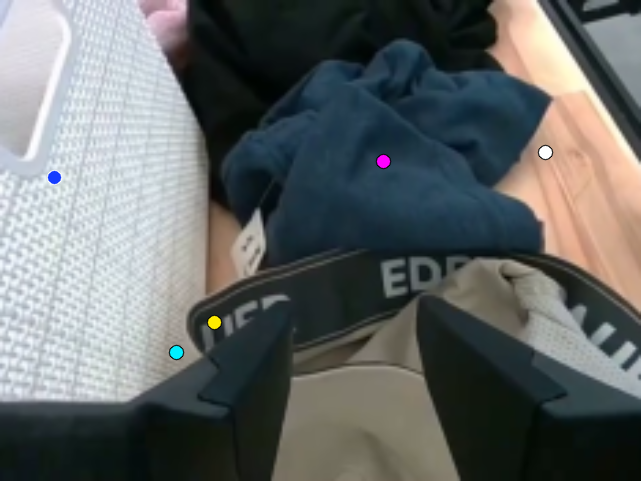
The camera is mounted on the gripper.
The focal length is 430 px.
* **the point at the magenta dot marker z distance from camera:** 22.7 cm
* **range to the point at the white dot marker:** 30.8 cm
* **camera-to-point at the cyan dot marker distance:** 25.9 cm
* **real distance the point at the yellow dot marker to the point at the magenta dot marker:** 11.8 cm
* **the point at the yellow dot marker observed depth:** 20.0 cm
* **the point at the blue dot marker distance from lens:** 17.9 cm
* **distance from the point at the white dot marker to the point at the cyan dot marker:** 28.3 cm
